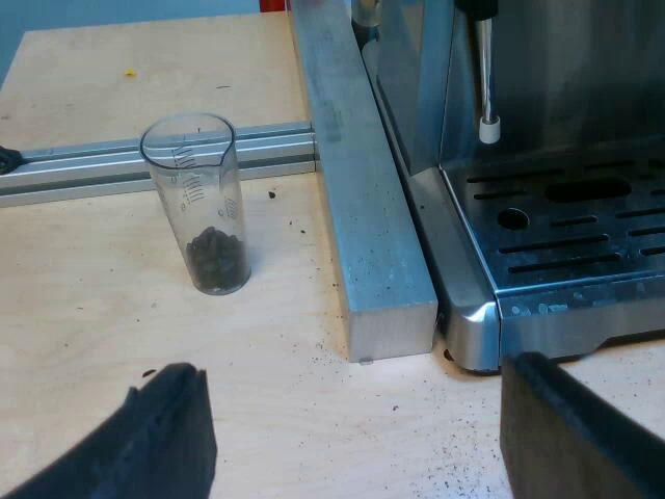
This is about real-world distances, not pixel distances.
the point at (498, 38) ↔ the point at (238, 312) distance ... 22.6 cm
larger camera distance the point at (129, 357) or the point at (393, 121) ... The point at (393, 121)
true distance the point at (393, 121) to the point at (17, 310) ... 28.5 cm
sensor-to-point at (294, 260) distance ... 43.7 cm
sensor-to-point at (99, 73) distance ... 60.2 cm
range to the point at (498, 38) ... 35.8 cm
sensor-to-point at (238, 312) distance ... 40.6 cm
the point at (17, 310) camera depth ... 41.2 cm
